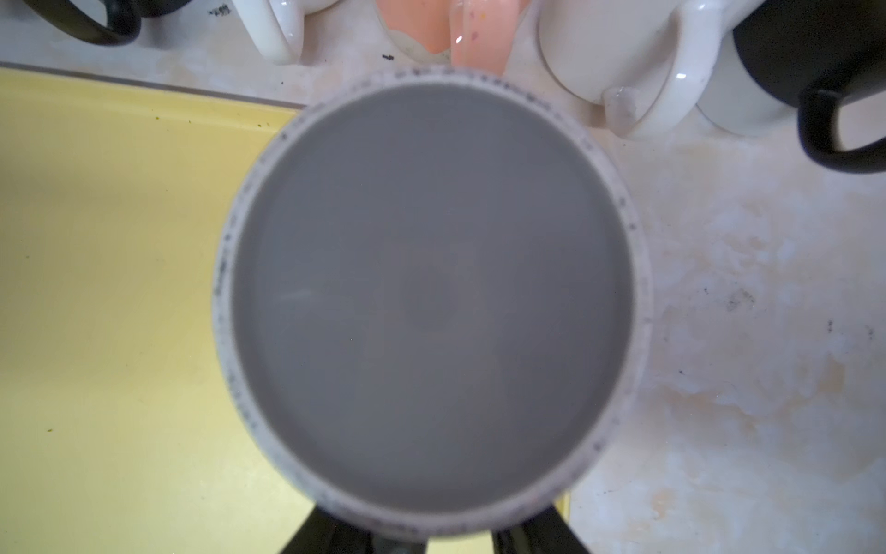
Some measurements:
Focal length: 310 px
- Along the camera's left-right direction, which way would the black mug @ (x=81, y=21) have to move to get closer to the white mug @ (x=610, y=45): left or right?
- right
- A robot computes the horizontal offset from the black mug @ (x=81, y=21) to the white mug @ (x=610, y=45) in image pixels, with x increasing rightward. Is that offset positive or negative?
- positive
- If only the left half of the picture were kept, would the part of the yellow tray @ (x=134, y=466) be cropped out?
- no
